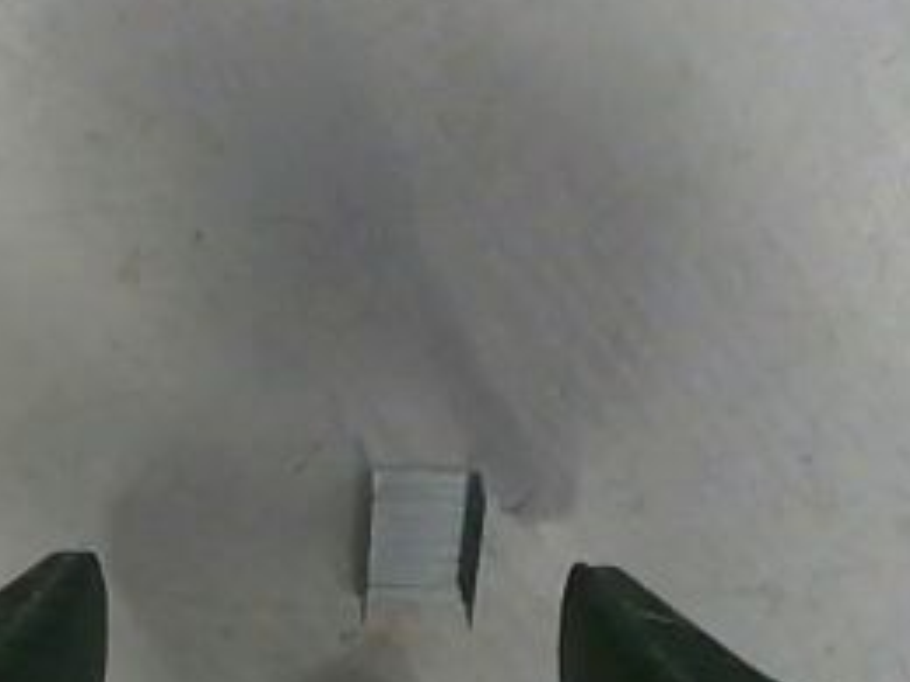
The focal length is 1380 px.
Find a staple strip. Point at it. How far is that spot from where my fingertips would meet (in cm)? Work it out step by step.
Where the fingertips would meet: at (329, 592), depth ~ 14.9 cm
Staple strip: at (425, 540), depth ~ 15.9 cm
Ahead = object depth - fingertip depth = 15.9 - 14.9 = 1.0 cm
Right of the fingertips ~ 1.1 cm
Down from the fingertips ~ -0.5 cm
Distance = sqrt(ahead**2 + right**2 + down**2) = sqrt(1.0**2 + 1.1**2 + (-0.5)**2) = 1.6 cm
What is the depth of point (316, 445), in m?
0.152
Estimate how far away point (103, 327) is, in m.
0.145
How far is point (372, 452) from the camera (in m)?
0.153
